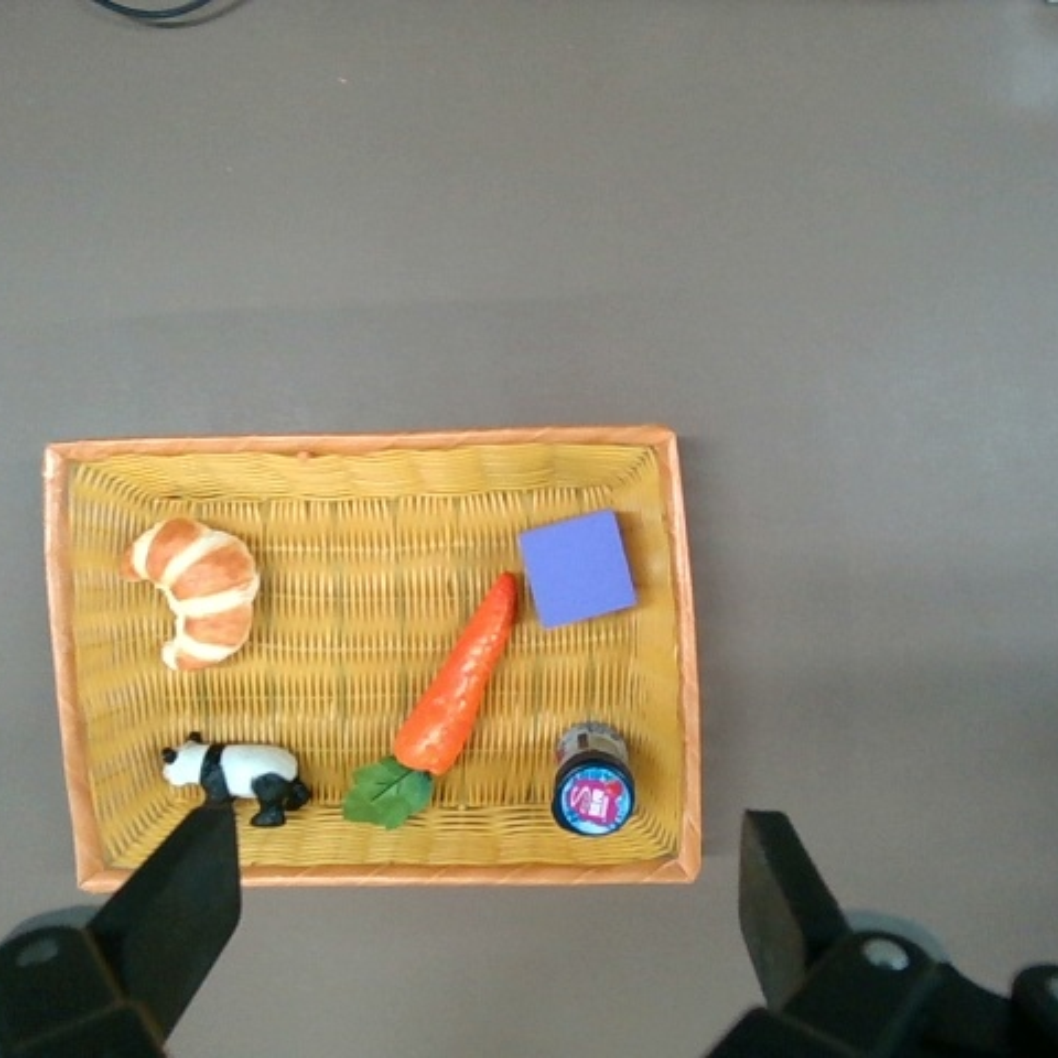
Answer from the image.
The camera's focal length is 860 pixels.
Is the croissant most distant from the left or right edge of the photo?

Right

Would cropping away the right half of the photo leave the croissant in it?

Yes

